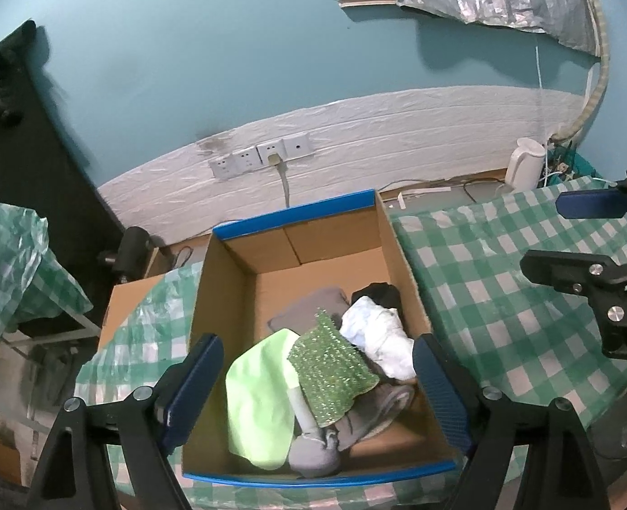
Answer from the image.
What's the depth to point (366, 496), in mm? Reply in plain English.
From where the picture was taken, point (366, 496) is about 203 millimeters away.
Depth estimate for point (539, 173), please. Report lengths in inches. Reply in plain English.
Measured from the camera, point (539, 173) is 28.7 inches away.
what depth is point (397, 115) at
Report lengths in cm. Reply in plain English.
In this image, the depth of point (397, 115) is roughly 78.6 centimeters.
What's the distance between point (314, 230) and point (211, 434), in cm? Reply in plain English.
Measured in 3D, the distance from point (314, 230) to point (211, 434) is 28.3 centimeters.
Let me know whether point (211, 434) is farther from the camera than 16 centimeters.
Yes
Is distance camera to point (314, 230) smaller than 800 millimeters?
Yes
